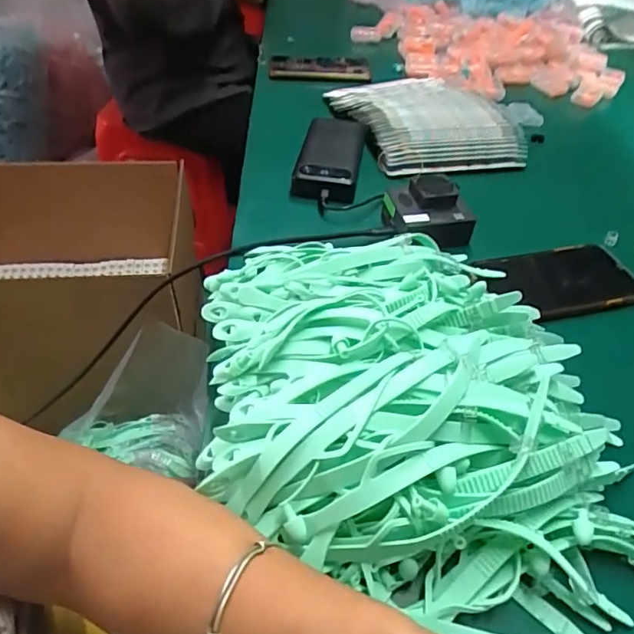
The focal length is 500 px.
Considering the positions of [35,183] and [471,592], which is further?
[35,183]

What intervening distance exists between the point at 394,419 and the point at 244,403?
9.8 cm

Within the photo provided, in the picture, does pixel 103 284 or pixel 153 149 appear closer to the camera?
pixel 103 284

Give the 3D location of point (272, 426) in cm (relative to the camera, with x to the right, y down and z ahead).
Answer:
(-2.7, 6.7, 30.4)

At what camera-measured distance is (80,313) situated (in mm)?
817

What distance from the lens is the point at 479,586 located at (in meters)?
0.280

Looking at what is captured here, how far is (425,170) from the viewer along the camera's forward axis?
59.2 cm

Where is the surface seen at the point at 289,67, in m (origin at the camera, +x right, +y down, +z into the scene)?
(-0.043, -0.383, 0.770)

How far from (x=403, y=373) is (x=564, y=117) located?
1.974 feet

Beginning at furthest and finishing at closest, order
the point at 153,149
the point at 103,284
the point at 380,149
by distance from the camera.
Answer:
the point at 153,149 > the point at 103,284 > the point at 380,149

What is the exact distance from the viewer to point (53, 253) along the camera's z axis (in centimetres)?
118.1

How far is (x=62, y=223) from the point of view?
3.676 feet

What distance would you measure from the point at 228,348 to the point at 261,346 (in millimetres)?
36

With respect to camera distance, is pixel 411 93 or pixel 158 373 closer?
pixel 411 93

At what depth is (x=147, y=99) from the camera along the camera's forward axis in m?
1.030

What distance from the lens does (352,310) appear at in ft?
1.155

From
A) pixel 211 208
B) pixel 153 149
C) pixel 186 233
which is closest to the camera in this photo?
pixel 186 233

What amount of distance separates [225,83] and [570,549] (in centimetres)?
105.8

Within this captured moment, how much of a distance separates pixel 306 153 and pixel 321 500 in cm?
42.4

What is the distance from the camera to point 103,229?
1.138m

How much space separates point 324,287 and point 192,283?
2.478 ft

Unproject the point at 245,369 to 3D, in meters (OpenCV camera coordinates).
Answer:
(-0.048, 0.035, 0.337)

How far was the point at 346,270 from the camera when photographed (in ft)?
1.326
